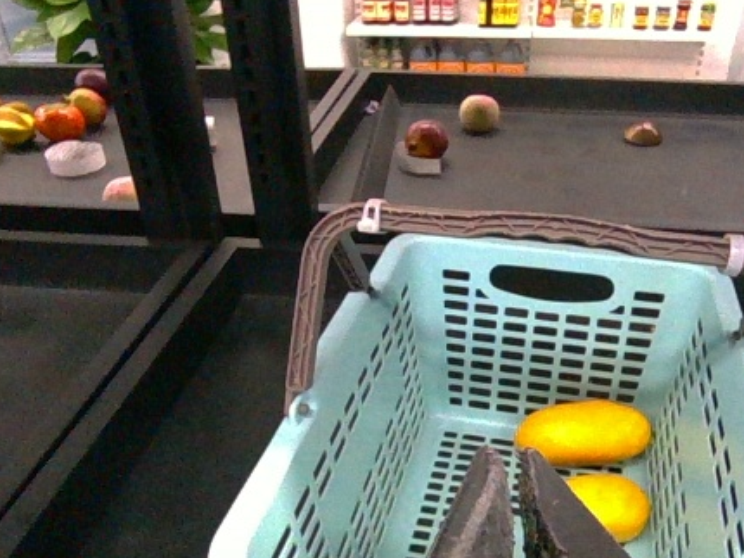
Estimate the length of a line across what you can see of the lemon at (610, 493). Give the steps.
Actual size: about 5.8 cm
Edge pixels: (592, 474), (643, 530)
Apparent size = sqrt((643 - 592)^2 + (530 - 474)^2) = 76 px
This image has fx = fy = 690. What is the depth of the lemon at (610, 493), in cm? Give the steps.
Depth = focal length * actual size / apparent size = 690 * 5.8 / 76 = 52.7 cm
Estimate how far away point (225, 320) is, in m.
0.85
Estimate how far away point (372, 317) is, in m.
0.52
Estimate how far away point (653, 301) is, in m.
0.59
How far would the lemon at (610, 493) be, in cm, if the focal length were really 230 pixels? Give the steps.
Depth = focal length * actual size / apparent size = 230 * 5.8 / 76 = 17.6 cm
